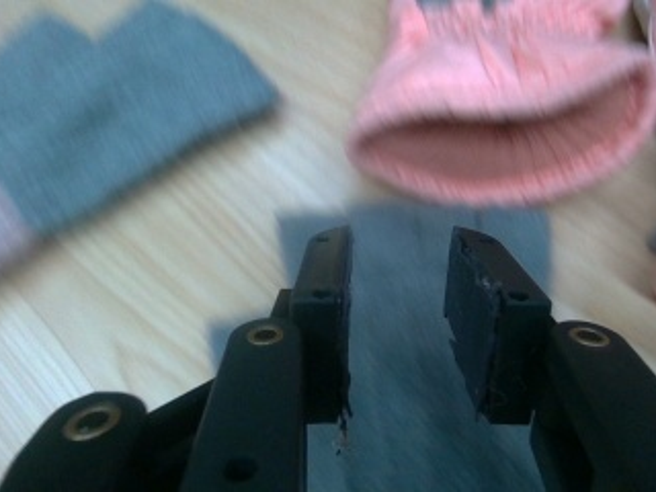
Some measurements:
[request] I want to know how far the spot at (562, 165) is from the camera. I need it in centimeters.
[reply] About 15.0 cm.
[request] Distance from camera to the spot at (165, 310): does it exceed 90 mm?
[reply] Yes.
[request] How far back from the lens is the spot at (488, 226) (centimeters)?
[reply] About 16.2 cm.
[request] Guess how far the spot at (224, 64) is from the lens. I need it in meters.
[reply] About 0.184 m.
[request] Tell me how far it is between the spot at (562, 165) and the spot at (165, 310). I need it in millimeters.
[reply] About 146 mm.
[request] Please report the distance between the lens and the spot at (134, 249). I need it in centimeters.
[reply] About 16.5 cm.
